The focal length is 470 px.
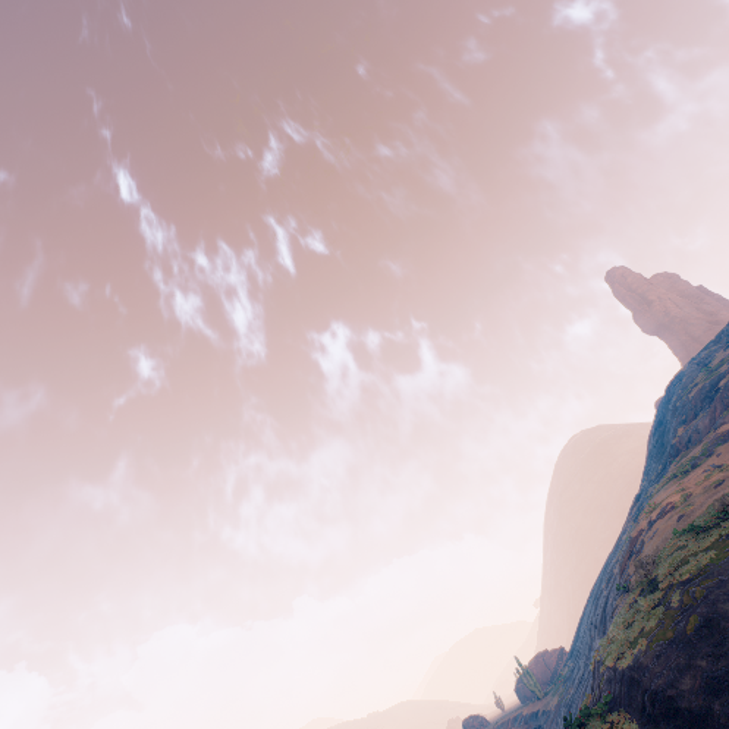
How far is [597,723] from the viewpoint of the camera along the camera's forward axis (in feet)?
43.5

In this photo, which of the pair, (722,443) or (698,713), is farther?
(722,443)

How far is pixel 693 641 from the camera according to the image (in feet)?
40.9

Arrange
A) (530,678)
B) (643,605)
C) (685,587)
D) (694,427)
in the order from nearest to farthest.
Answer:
(685,587), (643,605), (694,427), (530,678)

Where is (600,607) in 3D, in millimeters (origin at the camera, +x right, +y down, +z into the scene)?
(17654, 17982, 34885)

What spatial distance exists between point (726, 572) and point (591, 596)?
46935 millimetres

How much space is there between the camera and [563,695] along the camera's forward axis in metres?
42.8

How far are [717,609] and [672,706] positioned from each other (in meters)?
2.88

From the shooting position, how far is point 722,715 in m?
10.5

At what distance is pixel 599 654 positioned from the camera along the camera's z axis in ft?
54.7

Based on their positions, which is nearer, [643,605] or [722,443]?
[643,605]

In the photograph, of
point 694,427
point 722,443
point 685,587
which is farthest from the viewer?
point 694,427

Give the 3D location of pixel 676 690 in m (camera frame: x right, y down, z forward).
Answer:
(7.85, 8.11, 11.75)

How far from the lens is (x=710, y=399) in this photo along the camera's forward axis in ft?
130

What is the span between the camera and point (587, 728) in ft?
44.0

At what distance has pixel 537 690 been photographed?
161ft

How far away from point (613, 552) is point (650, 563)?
35972mm

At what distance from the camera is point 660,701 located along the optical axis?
12.0m

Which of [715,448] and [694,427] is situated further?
[694,427]

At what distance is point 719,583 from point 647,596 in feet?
8.33

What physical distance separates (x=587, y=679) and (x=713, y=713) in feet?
101

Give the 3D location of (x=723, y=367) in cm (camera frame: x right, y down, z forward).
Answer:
(3377, 18, 4277)

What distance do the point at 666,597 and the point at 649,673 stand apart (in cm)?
288
